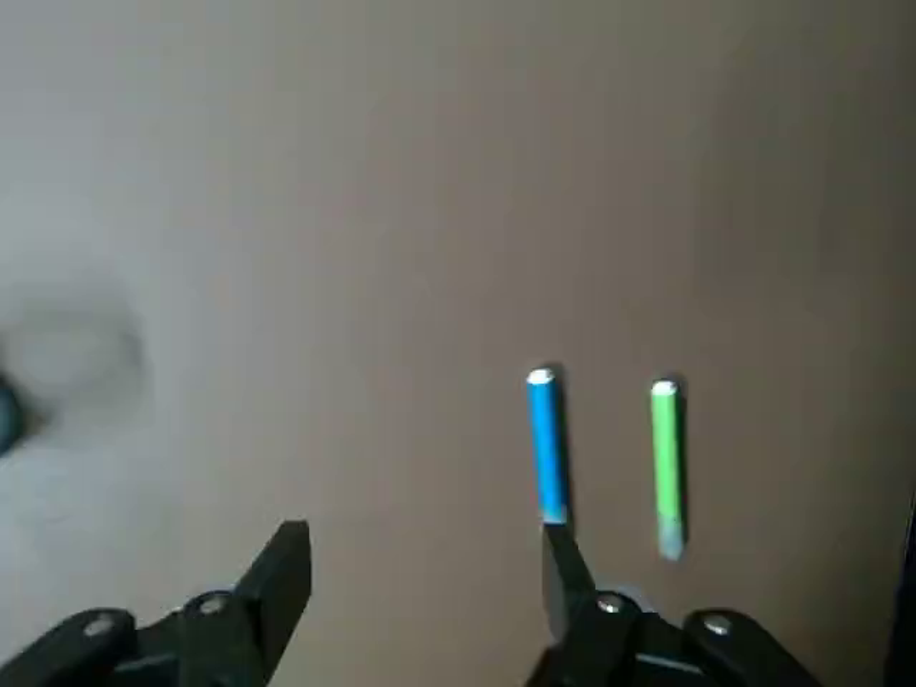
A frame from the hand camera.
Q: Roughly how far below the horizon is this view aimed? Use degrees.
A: 75
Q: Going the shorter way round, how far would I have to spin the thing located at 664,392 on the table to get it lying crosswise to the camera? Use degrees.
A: 81
